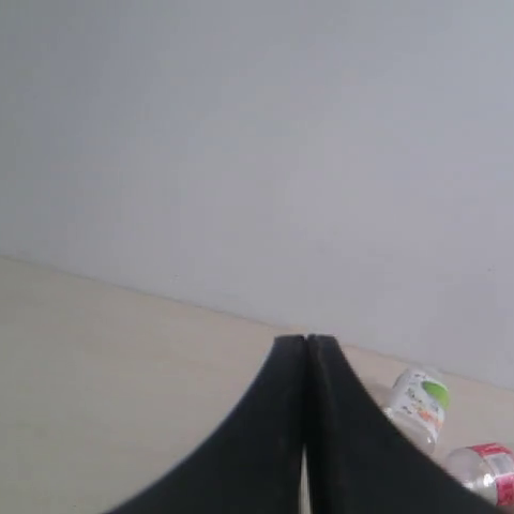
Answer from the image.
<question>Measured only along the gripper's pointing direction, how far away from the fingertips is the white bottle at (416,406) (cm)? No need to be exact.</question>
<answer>33 cm.</answer>
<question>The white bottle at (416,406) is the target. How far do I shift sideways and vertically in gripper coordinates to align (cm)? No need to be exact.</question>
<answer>It's 11 cm right and 27 cm down.</answer>
